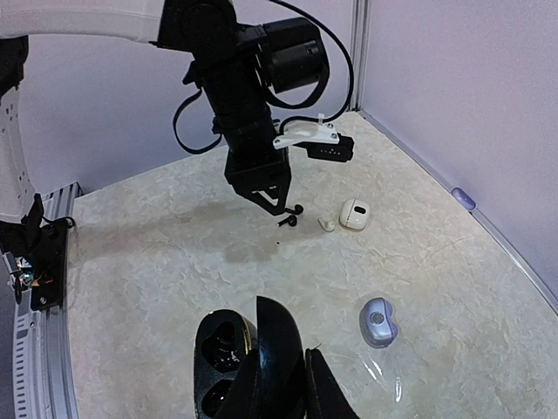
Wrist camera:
Q: which of the surface at (328, 241) and the surface at (144, 149) does the camera see from farther away
A: the surface at (144, 149)
Q: which of the surface at (190, 287) and the surface at (459, 201) does the camera see from farther away
A: the surface at (459, 201)
Q: which of the surface at (50, 231) and the surface at (87, 24) does the camera see from farther away
A: the surface at (50, 231)
